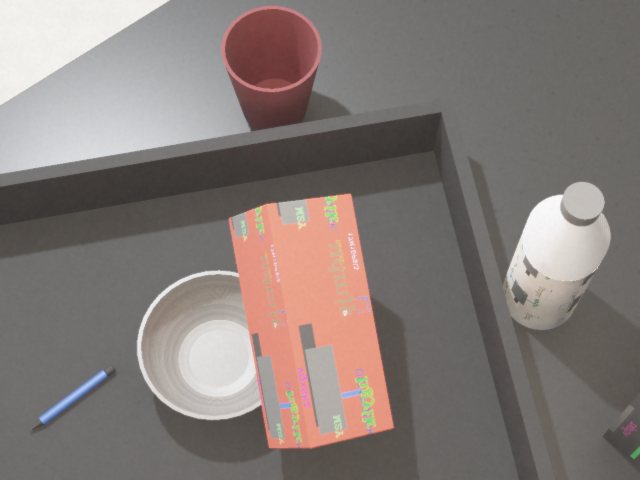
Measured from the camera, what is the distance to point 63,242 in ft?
3.597

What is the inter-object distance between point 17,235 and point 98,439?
0.201 metres

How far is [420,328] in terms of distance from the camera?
1067 millimetres

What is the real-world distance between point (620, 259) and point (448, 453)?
23.5cm

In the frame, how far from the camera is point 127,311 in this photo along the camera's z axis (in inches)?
42.18

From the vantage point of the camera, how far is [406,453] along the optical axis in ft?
3.360

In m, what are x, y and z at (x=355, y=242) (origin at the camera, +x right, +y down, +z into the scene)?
(0.028, 0.002, 0.977)

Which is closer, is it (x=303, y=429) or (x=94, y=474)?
(x=303, y=429)

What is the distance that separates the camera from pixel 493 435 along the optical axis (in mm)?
1030

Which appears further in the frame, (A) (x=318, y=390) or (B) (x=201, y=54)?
(B) (x=201, y=54)

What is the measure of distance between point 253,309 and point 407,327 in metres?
0.154

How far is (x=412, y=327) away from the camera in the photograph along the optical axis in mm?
1067

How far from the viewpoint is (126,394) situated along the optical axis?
1.042 metres

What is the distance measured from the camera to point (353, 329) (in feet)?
3.164

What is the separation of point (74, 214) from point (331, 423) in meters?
0.323

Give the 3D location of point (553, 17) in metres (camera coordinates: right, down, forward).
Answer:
(0.224, -0.213, 1.196)
